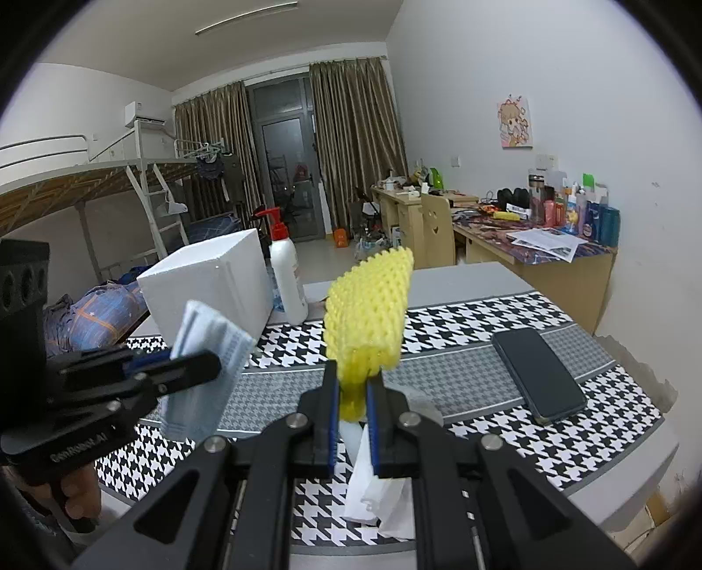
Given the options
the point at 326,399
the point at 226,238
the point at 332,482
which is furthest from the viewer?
the point at 226,238

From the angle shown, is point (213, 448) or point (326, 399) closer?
point (213, 448)

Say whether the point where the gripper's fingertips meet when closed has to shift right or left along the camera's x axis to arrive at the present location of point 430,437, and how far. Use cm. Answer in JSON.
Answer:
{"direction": "right", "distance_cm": 2.2}

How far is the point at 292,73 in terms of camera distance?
111.17 inches

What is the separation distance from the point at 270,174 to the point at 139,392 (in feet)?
13.650

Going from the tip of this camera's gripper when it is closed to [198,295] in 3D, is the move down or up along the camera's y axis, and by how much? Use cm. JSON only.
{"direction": "up", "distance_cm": 4.1}

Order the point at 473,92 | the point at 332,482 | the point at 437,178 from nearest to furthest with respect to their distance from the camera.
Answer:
the point at 332,482 → the point at 473,92 → the point at 437,178

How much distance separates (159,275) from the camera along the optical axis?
32.9 centimetres

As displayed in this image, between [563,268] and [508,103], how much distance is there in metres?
1.101

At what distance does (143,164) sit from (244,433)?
7.335ft

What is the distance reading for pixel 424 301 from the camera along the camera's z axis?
0.481 metres

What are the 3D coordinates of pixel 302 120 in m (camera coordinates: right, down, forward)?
(-0.713, -2.621, 3.279)

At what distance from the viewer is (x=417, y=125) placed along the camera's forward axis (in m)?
2.609

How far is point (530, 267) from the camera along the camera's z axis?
0.611m

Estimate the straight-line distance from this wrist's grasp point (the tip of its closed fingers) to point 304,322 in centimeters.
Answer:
34.8

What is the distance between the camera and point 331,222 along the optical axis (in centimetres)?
379.3

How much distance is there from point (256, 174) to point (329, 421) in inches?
160.93

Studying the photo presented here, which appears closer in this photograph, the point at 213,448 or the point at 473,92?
the point at 213,448

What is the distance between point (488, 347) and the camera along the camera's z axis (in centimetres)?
33.7

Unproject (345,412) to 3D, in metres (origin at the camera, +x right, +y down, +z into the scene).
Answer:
(-0.003, 0.053, 0.117)

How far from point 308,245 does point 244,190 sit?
50.15 inches

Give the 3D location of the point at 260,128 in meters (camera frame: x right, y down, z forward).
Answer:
(-1.359, -2.538, 3.266)

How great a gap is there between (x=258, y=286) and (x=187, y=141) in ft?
13.246

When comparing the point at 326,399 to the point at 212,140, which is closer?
the point at 326,399

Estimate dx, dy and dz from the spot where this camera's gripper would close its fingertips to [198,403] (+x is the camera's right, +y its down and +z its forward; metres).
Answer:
(-0.095, 0.027, 0.007)

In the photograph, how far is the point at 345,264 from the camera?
2.890m

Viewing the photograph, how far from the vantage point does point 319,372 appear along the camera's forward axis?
0.344 metres
